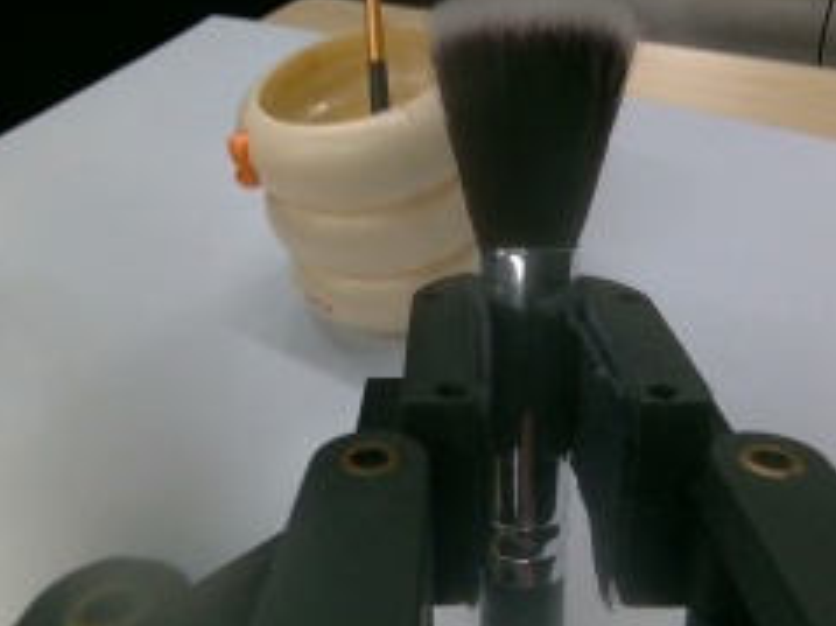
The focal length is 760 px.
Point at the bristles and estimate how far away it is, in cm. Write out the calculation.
Location: (533, 120)
Opposite edges: (445, 122), (613, 122)
Apparent span = 613 − 445 = 168 px
Actual span ≈ 1.9 cm
Depth = focal length × actual span / apparent span = 760 × 1.9 / 168 = 8.6 cm
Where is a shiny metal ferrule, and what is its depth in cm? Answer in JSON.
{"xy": [529, 278], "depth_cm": 8.9}
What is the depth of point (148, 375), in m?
0.329
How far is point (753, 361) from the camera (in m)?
0.274
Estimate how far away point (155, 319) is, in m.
0.357
